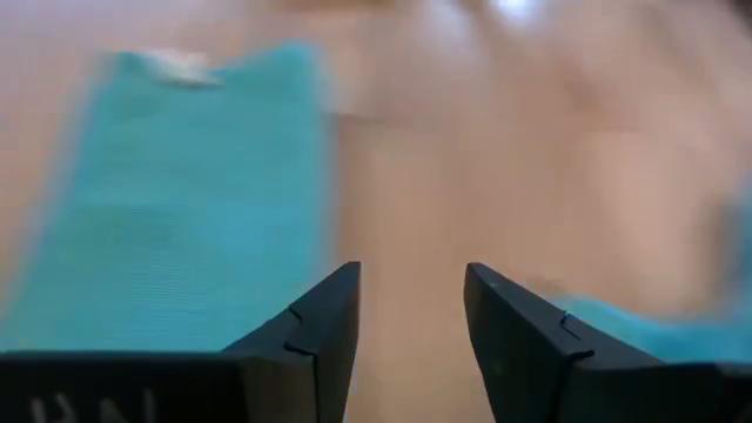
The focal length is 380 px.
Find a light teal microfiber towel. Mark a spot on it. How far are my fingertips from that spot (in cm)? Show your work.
Where the fingertips would meet: at (414, 281), depth ≈ 11.0 cm
Light teal microfiber towel: at (181, 247), depth ≈ 19.0 cm
Forward = object depth − fingertip depth = 19.0 − 11.0 = 8.0 cm
Right of the fingertips ≈ -11.0 cm
Down from the fingertips ≈ -0.3 cm
Total distance = √(forward² + right² + down²) = √(8.0² + (-11.0)² + (-0.3)²) = 13.6 cm
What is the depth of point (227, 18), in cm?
28.4
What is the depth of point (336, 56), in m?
0.27
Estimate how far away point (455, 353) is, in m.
0.17
